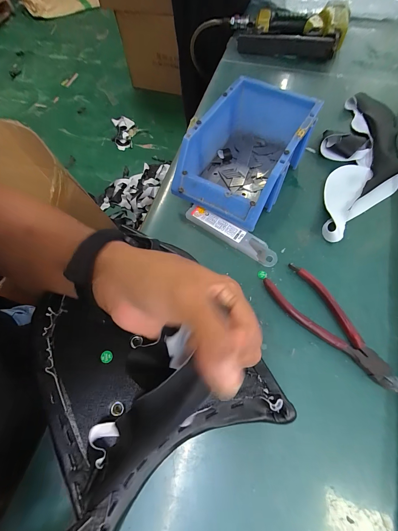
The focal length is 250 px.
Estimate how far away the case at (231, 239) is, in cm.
31.6
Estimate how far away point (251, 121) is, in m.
0.292
